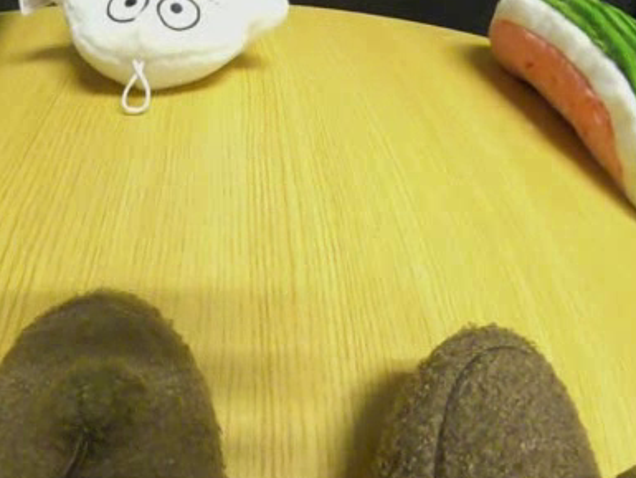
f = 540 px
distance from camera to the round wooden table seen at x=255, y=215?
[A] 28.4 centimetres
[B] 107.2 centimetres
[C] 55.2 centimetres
A

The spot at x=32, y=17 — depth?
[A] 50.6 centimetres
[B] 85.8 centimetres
A

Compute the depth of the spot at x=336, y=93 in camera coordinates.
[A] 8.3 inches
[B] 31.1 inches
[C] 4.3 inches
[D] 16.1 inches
D

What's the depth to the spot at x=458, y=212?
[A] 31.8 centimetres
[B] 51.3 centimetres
A

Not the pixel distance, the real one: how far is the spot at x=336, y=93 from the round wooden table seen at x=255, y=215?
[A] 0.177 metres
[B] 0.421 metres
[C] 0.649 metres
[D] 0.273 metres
A

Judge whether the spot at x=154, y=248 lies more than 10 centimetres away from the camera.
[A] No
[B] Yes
B

